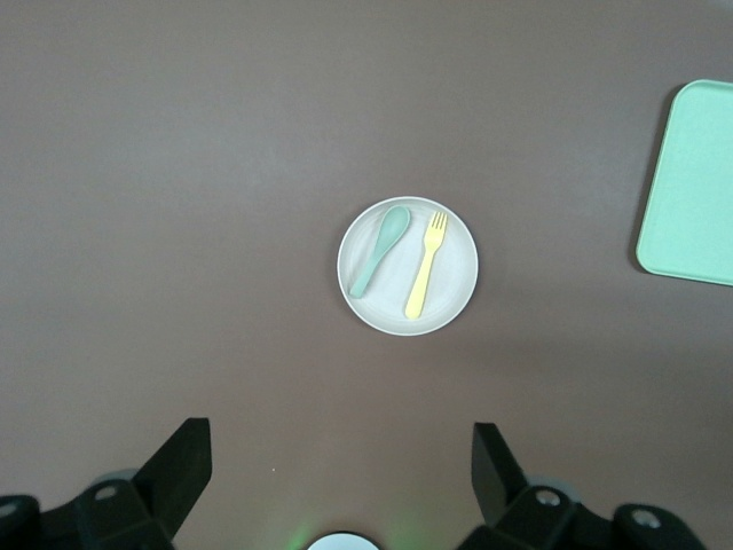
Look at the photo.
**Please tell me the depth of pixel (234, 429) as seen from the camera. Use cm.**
70.2

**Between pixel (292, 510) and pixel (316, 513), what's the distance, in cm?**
4.0

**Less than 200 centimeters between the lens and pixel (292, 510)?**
Yes.

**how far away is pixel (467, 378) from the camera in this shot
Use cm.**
67.6

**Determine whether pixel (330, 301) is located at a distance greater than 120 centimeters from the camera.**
No.

